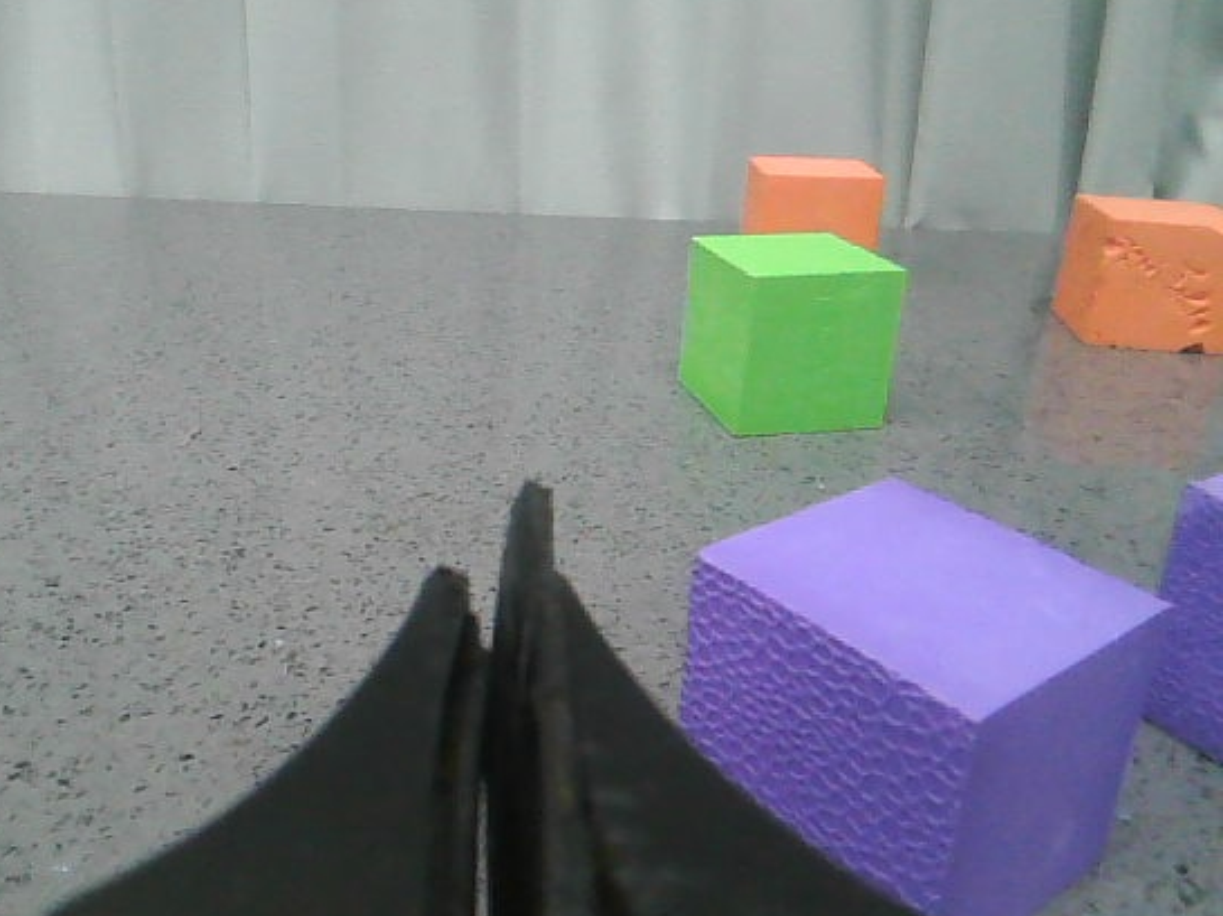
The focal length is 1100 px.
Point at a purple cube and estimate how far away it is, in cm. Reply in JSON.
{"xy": [910, 688], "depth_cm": 17.2}
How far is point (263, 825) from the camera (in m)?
0.07
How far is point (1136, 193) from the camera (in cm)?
73.0
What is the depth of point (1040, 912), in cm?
20.5
